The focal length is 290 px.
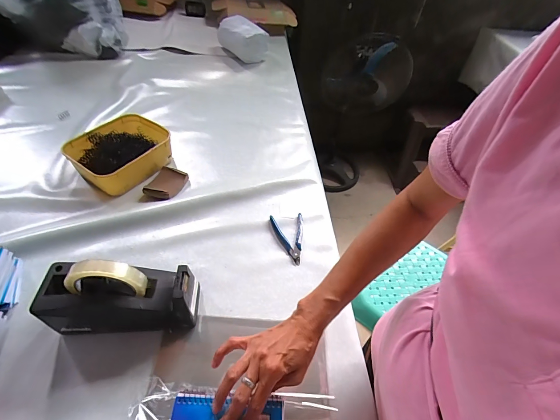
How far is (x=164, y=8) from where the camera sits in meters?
1.44

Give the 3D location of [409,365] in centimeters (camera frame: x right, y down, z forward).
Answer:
(14.5, 17.5, 32.5)

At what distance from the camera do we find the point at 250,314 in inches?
19.22

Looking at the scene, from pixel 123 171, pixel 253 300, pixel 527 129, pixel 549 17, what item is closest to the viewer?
pixel 527 129

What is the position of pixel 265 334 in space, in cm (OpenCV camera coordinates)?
(-1.9, 16.4, 38.2)

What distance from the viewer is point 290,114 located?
933mm

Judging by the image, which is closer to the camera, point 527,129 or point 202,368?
point 527,129

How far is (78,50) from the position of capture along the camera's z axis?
3.566 feet

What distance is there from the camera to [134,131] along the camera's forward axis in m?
0.75

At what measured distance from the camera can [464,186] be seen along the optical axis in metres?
0.28

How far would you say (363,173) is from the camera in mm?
2171

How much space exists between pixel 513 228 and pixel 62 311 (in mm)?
507

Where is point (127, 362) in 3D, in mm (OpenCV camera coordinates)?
(-225, 224, 427)

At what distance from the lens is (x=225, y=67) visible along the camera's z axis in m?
1.13

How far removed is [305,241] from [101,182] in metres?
0.44

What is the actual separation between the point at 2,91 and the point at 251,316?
1025 millimetres

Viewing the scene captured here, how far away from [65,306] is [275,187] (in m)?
0.45

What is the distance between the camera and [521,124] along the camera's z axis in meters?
0.19

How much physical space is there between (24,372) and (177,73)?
3.456 feet

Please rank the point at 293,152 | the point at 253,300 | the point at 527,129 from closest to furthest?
the point at 527,129 → the point at 253,300 → the point at 293,152

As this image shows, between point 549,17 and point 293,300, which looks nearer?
point 293,300

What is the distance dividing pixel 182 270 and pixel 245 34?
1032 millimetres

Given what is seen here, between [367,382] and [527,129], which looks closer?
[527,129]
